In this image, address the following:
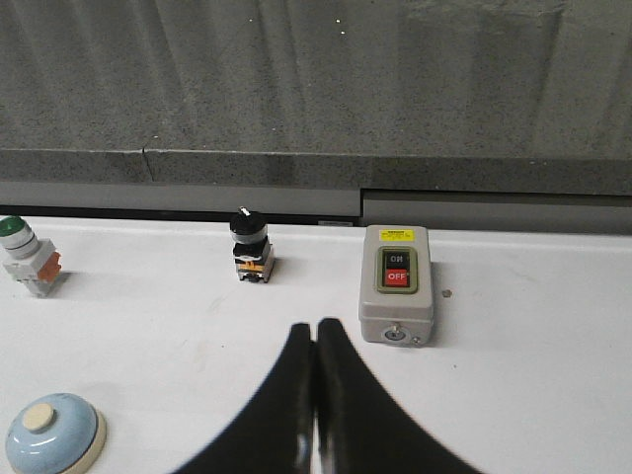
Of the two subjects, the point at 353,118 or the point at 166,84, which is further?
the point at 166,84

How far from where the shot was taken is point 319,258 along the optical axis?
1.632ft

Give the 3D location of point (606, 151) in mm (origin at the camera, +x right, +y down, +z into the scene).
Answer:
(267, -67, 445)

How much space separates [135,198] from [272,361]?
269 millimetres

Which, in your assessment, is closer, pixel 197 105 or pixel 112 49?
pixel 197 105

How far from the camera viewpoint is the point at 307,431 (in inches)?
2.78

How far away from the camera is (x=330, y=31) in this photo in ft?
2.51

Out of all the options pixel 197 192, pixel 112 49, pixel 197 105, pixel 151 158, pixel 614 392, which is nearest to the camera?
pixel 614 392

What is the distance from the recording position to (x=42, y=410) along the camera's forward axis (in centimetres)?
33.6

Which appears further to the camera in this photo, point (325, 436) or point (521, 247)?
point (521, 247)

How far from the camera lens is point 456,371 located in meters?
0.39

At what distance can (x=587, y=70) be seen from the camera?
1.948 ft

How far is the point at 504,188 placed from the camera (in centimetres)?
46.8

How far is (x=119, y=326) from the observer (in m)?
0.44

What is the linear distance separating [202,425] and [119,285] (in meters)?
0.18

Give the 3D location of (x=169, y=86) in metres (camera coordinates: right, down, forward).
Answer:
(-0.184, -0.178, 0.626)

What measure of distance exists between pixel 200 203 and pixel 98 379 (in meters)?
0.22

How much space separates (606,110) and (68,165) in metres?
0.57

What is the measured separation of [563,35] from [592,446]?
57.5cm

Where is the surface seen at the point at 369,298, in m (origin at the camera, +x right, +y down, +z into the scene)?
(0.045, 0.058, 0.387)

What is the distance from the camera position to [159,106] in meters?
0.58

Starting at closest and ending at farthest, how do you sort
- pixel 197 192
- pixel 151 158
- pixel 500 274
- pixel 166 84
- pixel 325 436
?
pixel 325 436 < pixel 500 274 < pixel 151 158 < pixel 197 192 < pixel 166 84

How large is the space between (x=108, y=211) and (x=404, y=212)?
34.3cm
